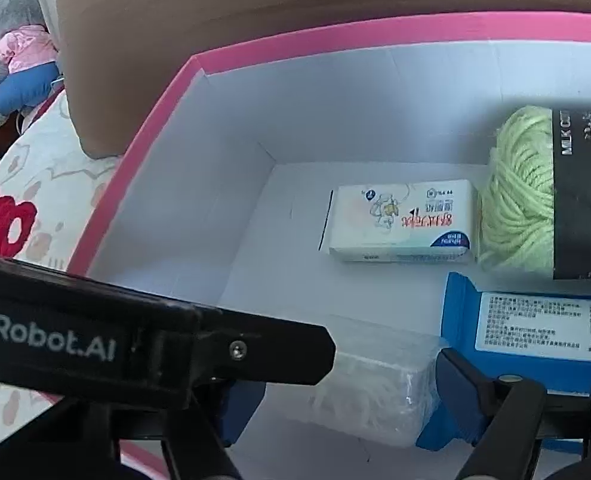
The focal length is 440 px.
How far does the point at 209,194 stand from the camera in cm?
27.5

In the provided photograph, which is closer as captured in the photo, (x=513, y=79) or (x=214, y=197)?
(x=513, y=79)

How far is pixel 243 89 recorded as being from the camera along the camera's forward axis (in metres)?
0.26

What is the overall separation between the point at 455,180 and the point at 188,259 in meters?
0.16

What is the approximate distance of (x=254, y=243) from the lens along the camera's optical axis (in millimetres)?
297

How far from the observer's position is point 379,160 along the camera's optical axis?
279 millimetres

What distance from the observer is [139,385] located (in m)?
0.07

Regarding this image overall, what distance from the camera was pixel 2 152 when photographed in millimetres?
973

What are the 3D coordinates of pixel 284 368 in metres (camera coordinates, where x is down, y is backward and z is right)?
(0.031, -0.104, -0.003)

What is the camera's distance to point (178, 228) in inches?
10.00

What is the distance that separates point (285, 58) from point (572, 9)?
0.491 feet

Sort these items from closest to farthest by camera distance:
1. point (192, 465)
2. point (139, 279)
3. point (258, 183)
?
point (192, 465), point (139, 279), point (258, 183)

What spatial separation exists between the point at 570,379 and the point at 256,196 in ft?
0.76

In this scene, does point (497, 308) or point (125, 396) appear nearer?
point (125, 396)

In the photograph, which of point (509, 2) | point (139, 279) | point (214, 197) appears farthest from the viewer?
point (214, 197)

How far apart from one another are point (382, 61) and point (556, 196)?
0.11 metres

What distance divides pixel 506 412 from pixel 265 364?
0.05m

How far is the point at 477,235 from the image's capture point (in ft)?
0.70

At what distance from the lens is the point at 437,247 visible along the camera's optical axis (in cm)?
21.3

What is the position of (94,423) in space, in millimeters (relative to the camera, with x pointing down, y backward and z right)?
(34, -74, -40)

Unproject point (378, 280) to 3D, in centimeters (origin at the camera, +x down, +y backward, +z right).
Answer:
(2.2, -23.9, 4.5)

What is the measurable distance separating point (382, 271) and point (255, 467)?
0.13 m

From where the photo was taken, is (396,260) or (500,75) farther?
(396,260)
